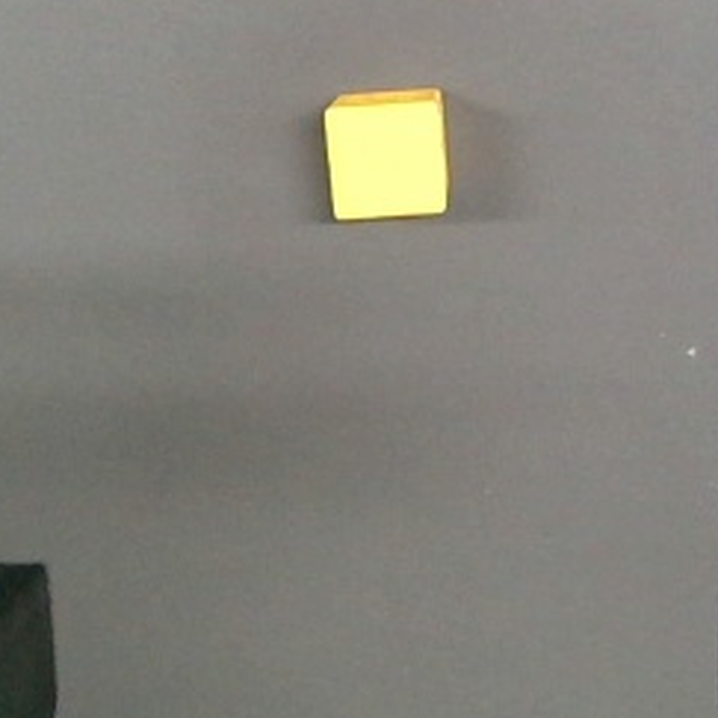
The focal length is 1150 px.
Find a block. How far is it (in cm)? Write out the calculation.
Pixel: (388, 166)
Endpoints: (382, 91), (391, 218)
Size in the image = sqrt((391 - 382)^2 + (218 - 91)^2) = 127 px
True size: about 5.6 cm
Depth = focal length * true size / size in the image = 1150 * 5.6 / 127 = 50.7 cm
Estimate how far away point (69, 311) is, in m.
0.57
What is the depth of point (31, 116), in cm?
55.0
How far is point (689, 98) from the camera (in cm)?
54.3
